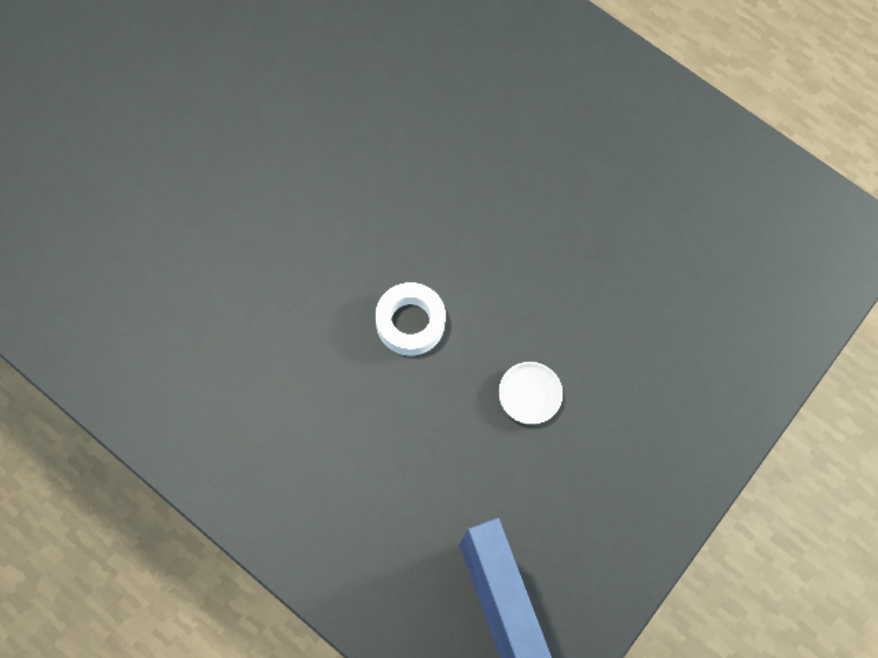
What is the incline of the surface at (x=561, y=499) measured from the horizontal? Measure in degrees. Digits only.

0

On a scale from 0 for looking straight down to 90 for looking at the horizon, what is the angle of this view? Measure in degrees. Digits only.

18

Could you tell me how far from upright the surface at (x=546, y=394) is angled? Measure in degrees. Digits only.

90

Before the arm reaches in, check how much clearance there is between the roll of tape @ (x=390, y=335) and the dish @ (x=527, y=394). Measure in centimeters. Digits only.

6.0

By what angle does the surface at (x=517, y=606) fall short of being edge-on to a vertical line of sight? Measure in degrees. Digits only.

90

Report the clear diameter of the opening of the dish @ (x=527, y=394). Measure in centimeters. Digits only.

4.8

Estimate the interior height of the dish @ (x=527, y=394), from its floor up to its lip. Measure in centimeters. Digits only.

0.7

